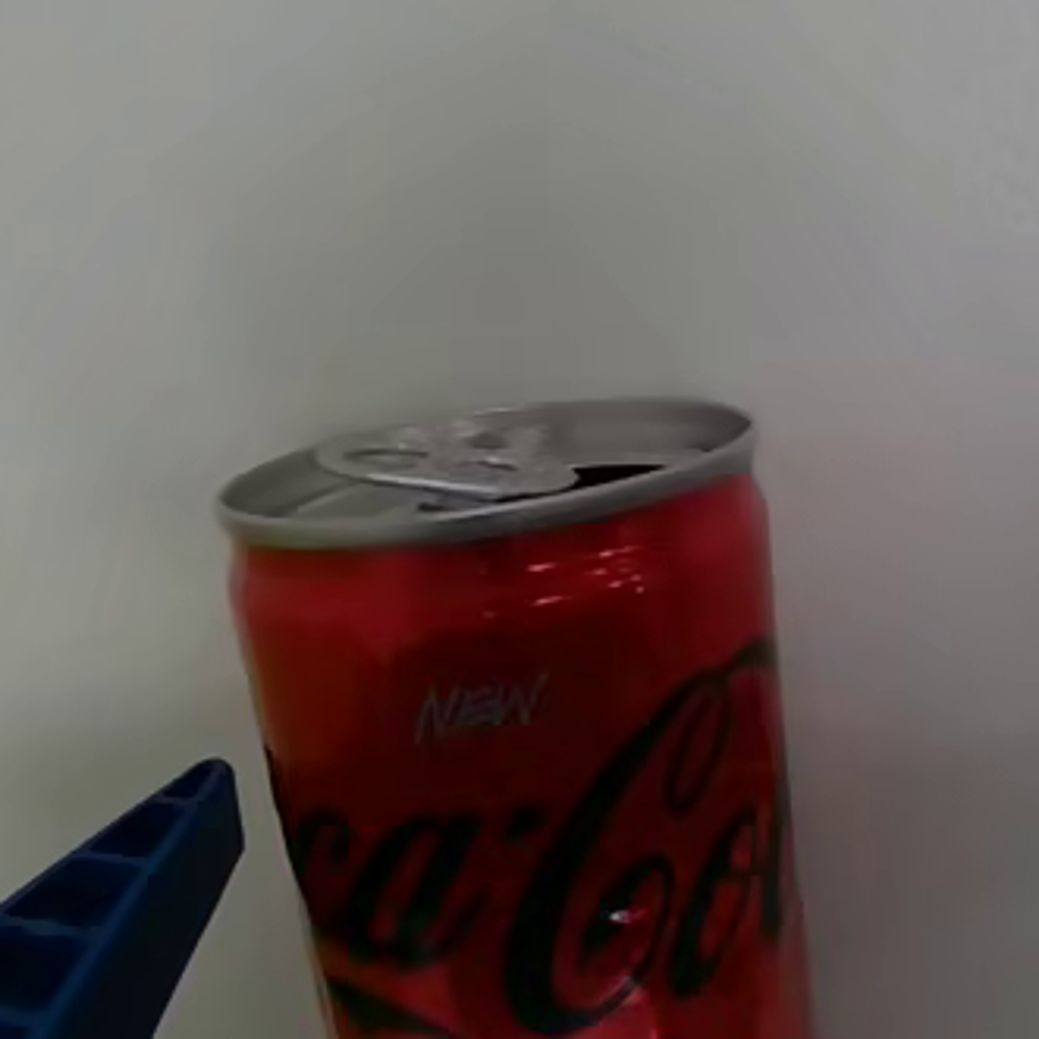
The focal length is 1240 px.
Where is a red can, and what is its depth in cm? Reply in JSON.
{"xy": [544, 896], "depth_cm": 10.2}
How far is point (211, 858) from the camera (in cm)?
13.9
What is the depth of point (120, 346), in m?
0.161
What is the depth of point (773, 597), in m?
0.145
